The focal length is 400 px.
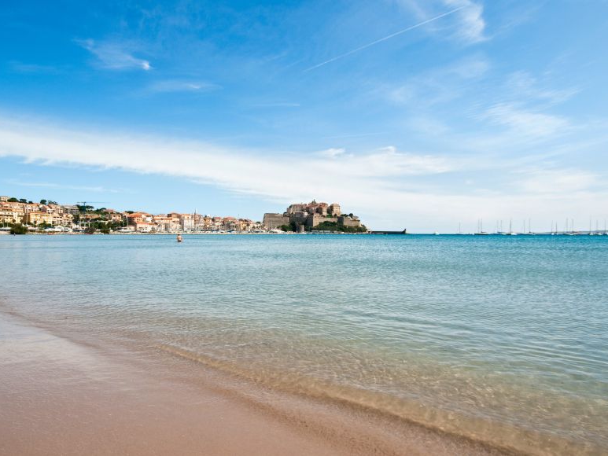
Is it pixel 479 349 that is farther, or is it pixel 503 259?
pixel 503 259

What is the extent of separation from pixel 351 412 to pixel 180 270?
19410 millimetres

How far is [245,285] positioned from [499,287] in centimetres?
1050

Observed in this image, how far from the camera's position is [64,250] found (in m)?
42.9

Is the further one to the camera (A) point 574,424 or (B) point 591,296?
(B) point 591,296

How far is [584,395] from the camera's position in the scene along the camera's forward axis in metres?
5.36

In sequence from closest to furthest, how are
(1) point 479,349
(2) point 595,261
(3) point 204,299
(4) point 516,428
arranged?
(4) point 516,428 < (1) point 479,349 < (3) point 204,299 < (2) point 595,261

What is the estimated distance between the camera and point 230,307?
36.5 feet

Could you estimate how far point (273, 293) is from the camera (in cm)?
1399

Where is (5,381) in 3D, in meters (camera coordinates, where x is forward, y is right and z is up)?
(4.66, -3.58, -1.84)

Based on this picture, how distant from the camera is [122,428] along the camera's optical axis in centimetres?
363

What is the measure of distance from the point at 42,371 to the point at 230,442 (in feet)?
10.6

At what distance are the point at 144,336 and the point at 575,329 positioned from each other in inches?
368

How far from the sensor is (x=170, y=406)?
4.23 m

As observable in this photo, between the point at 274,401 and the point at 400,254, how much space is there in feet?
136

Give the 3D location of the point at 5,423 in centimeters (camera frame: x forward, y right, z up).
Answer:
(360, -276, -181)

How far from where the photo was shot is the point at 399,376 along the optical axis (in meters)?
5.73

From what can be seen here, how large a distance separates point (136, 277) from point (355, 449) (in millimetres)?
16769

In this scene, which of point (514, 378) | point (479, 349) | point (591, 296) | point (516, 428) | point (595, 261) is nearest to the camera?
point (516, 428)

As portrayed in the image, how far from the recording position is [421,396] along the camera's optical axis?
16.5ft

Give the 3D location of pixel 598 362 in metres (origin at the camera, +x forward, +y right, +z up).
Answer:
(6.85, 4.90, -2.24)

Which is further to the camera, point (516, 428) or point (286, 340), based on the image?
point (286, 340)

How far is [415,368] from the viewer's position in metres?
6.12
